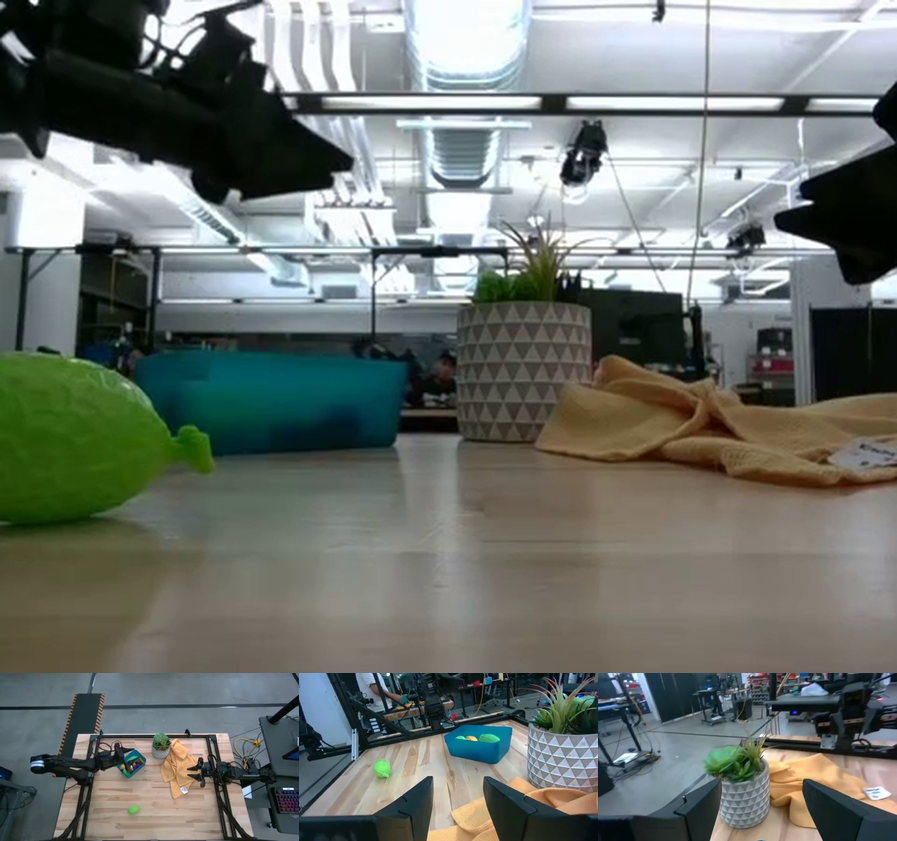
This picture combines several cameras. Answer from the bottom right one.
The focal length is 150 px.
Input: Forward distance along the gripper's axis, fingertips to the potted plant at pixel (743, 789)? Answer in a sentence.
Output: The forward offset of the potted plant at pixel (743, 789) from the gripper's fingertips along the gripper's axis is 5.7in.
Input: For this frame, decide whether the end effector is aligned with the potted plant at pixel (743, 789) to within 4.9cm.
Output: no
